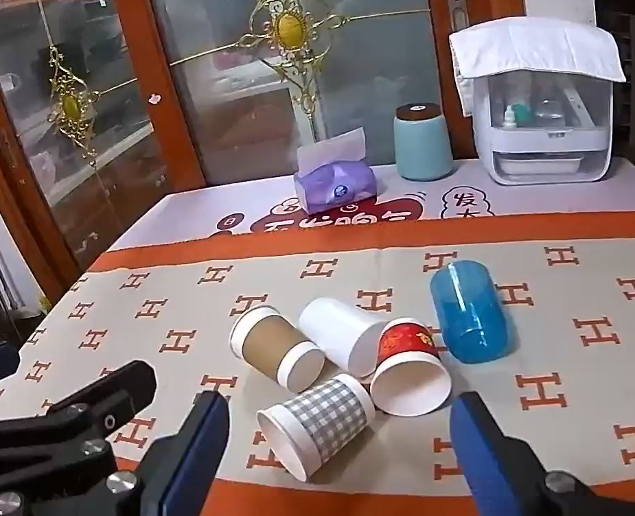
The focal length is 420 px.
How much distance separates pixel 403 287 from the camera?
526 mm

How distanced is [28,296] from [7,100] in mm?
789

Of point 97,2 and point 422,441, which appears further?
point 97,2

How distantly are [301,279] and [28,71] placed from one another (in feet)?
3.73

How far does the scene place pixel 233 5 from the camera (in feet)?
2.57

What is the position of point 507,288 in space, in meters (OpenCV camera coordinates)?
(0.234, 0.035, 0.480)

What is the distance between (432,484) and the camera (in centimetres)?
30.1

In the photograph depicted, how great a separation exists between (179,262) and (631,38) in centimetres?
331.0

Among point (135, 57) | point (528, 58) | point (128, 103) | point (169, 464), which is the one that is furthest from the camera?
point (128, 103)

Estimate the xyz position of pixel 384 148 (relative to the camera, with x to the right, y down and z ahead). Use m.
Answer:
(0.151, -0.250, 0.927)

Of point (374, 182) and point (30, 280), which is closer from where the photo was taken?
point (374, 182)

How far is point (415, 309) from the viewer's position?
1.598 feet

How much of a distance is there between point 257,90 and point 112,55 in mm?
446

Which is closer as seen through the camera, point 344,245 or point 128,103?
point 344,245

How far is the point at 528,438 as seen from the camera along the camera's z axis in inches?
12.22

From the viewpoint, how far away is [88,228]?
1.35 meters

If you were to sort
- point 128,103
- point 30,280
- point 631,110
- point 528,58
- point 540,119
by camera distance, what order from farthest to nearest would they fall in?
point 631,110 → point 30,280 → point 128,103 → point 540,119 → point 528,58

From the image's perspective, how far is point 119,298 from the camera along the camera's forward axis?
0.66 metres

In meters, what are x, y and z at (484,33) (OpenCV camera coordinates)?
(0.264, -0.371, 0.577)

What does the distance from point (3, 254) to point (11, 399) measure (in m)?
1.13

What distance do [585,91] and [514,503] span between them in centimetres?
73.1

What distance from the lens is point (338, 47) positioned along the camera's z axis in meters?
0.81

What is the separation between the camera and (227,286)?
0.62m
